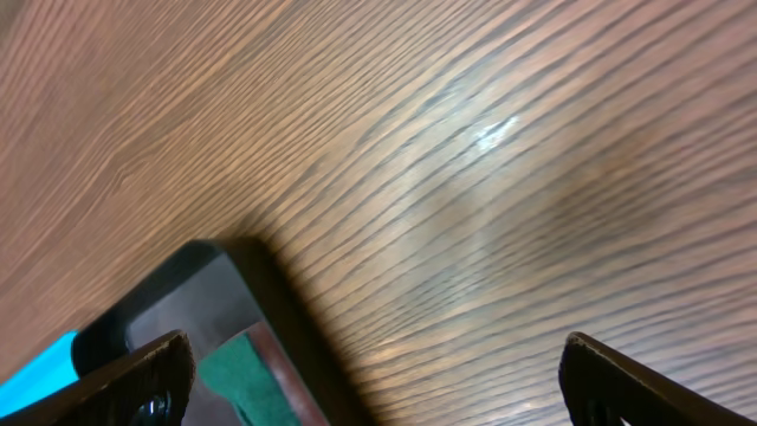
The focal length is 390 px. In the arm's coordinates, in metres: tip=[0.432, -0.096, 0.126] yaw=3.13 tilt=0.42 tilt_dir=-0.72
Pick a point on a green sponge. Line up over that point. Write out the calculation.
Green sponge: pixel (234, 374)
Spot straight below the gripper: (450, 238)
Error right in the image ≈ -0.130 m
Error up in the image ≈ -0.095 m
Image right, in the arm's axes = (cos(yaw), sin(yaw)) = (cos(3.13), sin(3.13)) = (-1.000, 0.012)
Image up, in the arm's axes = (-sin(yaw), cos(yaw)) = (-0.012, -1.000)
Move = error right × image right + error up × image up = -0.130 × (-1.000, 0.012) + (-0.095) × (-0.012, -1.000) = (0.131, 0.093) m
Target = tip + move = (0.432, -0.096) + (0.131, 0.093) = (0.563, -0.003) m
Distance to move = √(0.131² + 0.093²) = 0.161 m
Lined up before the move (within 0.02 m)? 0.161 ≥ 0.02, so no
